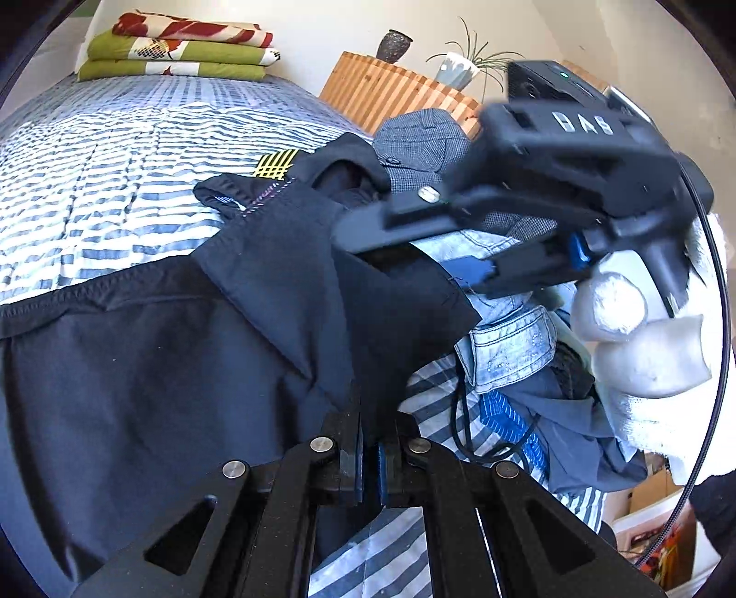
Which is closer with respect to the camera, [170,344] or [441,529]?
[441,529]

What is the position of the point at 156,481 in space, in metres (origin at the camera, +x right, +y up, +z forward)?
(-0.102, -0.082, 0.087)

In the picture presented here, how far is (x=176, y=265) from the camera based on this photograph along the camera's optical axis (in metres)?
0.167

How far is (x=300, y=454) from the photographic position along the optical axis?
0.072m

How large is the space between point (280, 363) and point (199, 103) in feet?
2.024

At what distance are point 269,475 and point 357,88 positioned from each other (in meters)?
1.329

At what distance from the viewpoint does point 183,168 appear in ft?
0.786

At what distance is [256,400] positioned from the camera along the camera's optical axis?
0.142 m

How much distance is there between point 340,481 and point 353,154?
0.988 ft

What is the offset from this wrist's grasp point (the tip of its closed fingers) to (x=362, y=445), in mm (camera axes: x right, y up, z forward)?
(-2, -6, -51)

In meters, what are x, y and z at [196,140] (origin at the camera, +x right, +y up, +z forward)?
(-0.242, 0.239, 0.290)

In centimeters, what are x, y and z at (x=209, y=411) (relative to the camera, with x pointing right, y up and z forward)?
(-8.5, -5.4, 12.7)

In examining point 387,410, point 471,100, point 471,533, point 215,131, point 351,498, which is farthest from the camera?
point 471,100

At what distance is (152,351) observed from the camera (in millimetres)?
127

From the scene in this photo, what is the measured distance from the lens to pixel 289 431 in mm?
138

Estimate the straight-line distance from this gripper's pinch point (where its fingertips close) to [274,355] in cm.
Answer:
6.5

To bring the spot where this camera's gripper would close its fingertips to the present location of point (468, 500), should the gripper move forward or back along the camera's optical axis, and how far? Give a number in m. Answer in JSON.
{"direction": "back", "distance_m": 0.079}

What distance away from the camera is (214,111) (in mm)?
390

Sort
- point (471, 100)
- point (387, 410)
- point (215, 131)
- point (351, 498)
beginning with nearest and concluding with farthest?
point (351, 498), point (387, 410), point (215, 131), point (471, 100)

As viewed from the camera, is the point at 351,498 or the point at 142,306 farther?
the point at 142,306

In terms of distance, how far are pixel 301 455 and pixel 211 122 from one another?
1.704 ft

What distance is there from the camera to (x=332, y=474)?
6.9 cm

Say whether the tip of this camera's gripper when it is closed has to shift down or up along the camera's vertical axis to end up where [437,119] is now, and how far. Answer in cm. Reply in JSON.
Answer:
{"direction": "up", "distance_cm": 32.7}

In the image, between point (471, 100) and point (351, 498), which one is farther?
point (471, 100)

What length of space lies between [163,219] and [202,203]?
0.042 meters

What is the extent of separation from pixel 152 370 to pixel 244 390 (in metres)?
0.057

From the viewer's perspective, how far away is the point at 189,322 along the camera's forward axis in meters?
0.149
